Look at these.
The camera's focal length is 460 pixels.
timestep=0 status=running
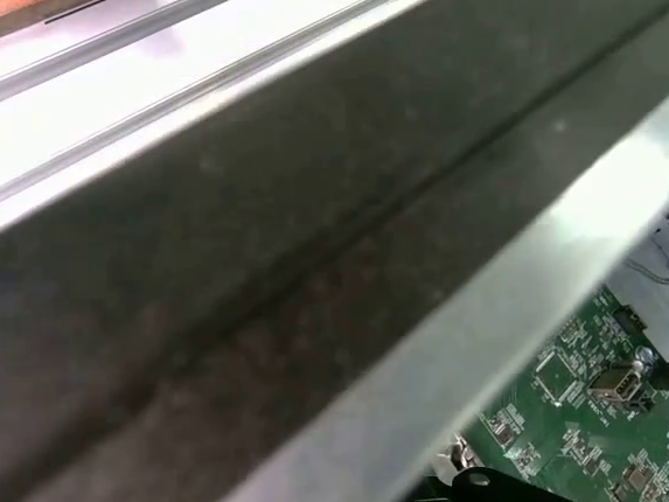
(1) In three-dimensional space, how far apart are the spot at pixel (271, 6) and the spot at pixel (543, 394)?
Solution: 21.7 centimetres.
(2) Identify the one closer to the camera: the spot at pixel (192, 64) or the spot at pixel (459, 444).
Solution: The spot at pixel (459, 444).
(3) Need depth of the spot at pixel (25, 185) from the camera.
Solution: 17.7 centimetres.
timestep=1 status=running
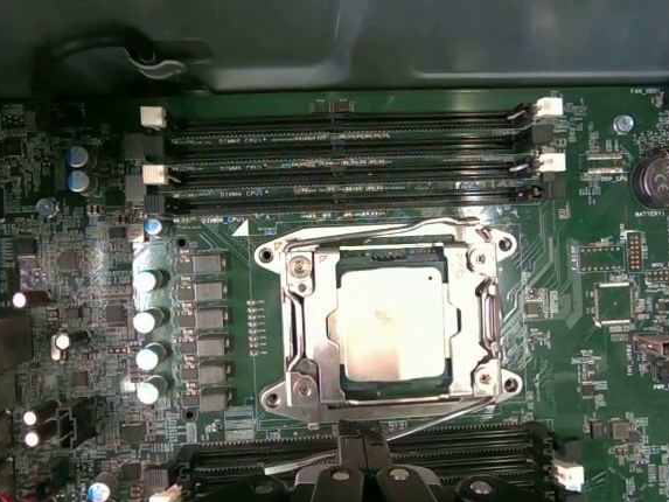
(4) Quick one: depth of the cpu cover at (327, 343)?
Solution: 17.4 centimetres.
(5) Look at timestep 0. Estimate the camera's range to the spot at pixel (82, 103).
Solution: 19.0 centimetres.
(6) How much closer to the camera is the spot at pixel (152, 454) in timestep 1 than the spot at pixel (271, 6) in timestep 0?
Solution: 4.9 centimetres.
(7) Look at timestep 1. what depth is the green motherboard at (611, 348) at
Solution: 18.8 centimetres.
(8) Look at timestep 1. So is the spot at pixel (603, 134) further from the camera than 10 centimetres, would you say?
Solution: Yep.
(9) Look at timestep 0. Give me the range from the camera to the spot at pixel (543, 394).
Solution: 18.9 centimetres.
